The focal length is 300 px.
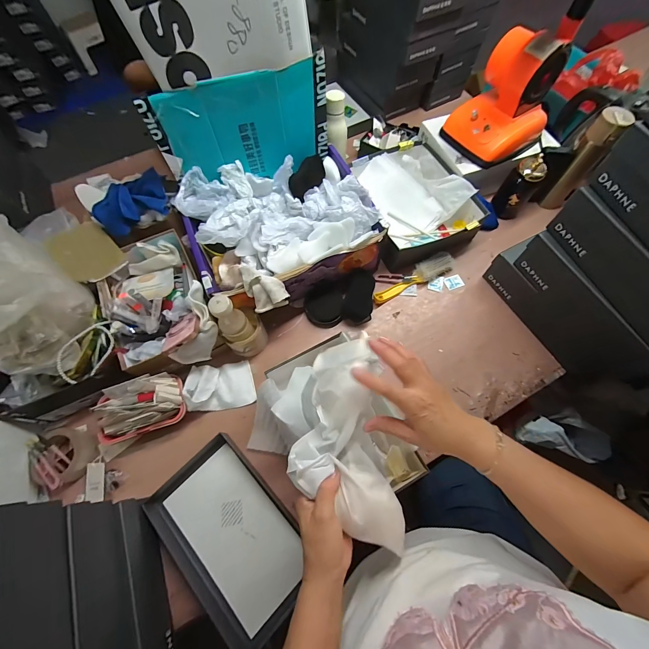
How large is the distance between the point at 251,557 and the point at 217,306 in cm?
45.3

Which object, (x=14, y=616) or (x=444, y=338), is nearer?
(x=14, y=616)

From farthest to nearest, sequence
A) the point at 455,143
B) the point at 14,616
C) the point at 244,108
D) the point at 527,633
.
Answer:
the point at 455,143
the point at 244,108
the point at 14,616
the point at 527,633

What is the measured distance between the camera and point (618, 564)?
286mm

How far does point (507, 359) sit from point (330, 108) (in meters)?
0.70

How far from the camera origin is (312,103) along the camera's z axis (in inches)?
24.80

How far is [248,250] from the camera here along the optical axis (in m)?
0.64

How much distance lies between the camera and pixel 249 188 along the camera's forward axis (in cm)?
67.9

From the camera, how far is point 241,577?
52.8 cm

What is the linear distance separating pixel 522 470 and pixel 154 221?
82.9cm

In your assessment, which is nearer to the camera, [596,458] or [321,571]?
[321,571]

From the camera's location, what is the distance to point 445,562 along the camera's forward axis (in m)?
0.35

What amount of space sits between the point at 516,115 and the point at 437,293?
1.447ft

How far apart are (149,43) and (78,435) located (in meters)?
0.71

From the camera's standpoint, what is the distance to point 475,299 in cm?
74.0

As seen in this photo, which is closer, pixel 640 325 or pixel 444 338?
pixel 640 325

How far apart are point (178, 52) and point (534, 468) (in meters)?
0.78

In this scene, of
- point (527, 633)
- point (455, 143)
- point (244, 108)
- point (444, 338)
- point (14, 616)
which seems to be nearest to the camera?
point (527, 633)

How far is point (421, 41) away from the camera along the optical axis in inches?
29.90

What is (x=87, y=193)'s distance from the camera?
0.72 metres

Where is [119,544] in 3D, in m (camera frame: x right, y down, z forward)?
(-0.319, 0.342, 0.469)

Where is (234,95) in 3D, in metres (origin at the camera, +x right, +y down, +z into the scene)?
(-0.168, -0.425, 0.561)

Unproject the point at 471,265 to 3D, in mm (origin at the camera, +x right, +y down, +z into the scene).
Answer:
(379, -151, 775)
